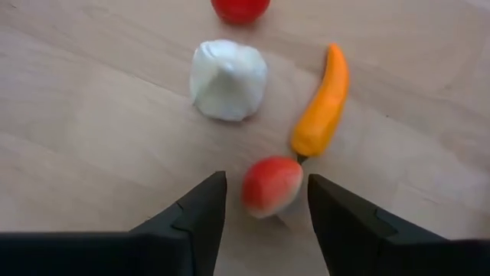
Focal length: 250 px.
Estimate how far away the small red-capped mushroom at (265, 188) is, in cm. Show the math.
Real size ~ 2.9 cm
Edge pixels: (244, 203), (299, 164)
Size in pixels = sqrt((299 - 244)**2 + (203 - 164)**2) = 67 px
Distance from the camera = focal length * real size / size in pixels = 250 * 2.9 / 67 = 10.8 cm
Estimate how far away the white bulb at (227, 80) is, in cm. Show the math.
Real size ~ 3.3 cm
Edge pixels: (221, 119), (234, 42)
Size in pixels = sqrt((234 - 221)**2 + (119 - 42)**2) = 78 px
Distance from the camera = focal length * real size / size in pixels = 250 * 3.3 / 78 = 10.6 cm
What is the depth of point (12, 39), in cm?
12.0
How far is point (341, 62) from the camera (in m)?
0.12
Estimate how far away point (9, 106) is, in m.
0.12
